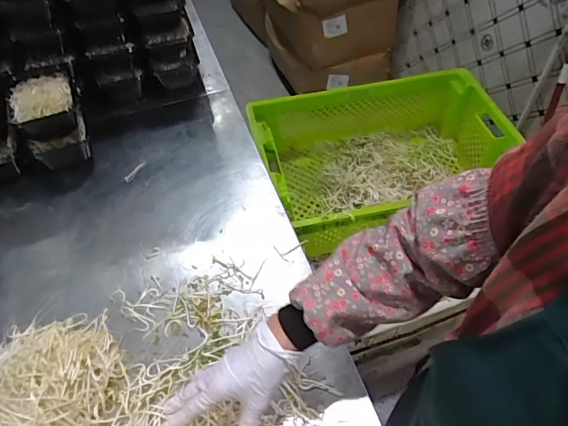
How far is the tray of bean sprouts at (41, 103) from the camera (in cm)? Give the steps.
Opposite edges: (6, 103), (77, 103)
Actual size ≈ 14.0 cm
Size in the image = 77 − 6 = 71 px
Focal length ≈ 420 px
Distance = focal length × actual size ÷ size in the image = 420 × 14.0 ÷ 71 = 82.8 cm
